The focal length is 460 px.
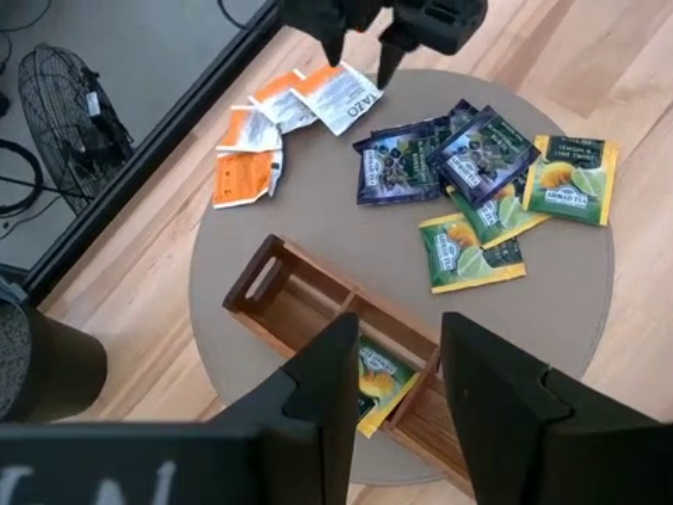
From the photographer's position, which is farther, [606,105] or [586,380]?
[606,105]

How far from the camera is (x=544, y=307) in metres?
0.344

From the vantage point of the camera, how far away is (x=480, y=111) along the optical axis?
0.398 m

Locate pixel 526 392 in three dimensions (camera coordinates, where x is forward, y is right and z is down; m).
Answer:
(0.065, 0.028, 0.020)

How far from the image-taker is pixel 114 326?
46.9cm

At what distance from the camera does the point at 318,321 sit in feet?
1.283

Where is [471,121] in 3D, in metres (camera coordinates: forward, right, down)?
(0.396, 0.120, -0.116)

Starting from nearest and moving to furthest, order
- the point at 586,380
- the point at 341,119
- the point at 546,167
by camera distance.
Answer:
the point at 586,380
the point at 546,167
the point at 341,119

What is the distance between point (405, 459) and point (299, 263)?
0.580 ft

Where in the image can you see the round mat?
[328, 253]

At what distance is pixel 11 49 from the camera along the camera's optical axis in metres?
2.148

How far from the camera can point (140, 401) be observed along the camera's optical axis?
1.422 feet

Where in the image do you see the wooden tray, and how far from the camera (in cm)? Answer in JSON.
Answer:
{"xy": [276, 286], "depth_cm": 40.4}

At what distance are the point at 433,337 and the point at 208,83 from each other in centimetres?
37.5

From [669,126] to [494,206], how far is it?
6.15 inches

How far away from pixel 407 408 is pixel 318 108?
0.959 feet

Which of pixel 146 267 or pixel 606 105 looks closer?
pixel 606 105

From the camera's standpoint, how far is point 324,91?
0.458 meters

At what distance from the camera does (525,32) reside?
0.422 meters
